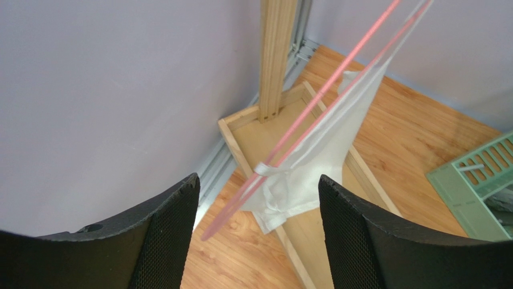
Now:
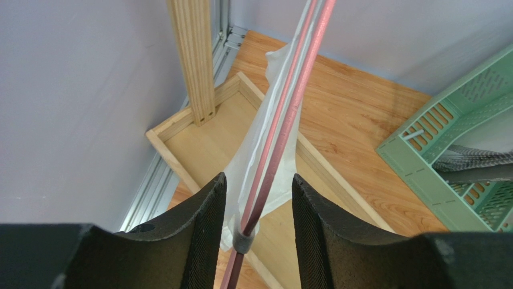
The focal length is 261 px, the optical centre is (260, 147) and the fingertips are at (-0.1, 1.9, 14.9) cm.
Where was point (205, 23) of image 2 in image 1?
[286, 36]
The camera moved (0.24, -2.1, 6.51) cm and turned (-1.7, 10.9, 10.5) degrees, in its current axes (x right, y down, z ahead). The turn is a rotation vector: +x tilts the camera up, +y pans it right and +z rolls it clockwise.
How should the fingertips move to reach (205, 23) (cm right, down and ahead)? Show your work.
In image 1: (286, 36)
Lens distortion: small, but the parallax is too slight for a reliable depth
Estimated depth ≈ 31.5 cm
Right of the camera = (x - centre x) × depth / focal length = (205 - 260) × 31.5 / 261 = -6.6 cm
Down from the camera = (y - centre y) × depth / focal length = (23 - 147) × 31.5 / 261 = -15.0 cm
From the fingertips = (right, down, depth) - fingertips = (-6.6, -15.0, 31.5) - (-0.1, 1.9, 14.9) = (-6.5, -16.9, 16.6) cm
If I closed now, would that point be between the fingertips? no
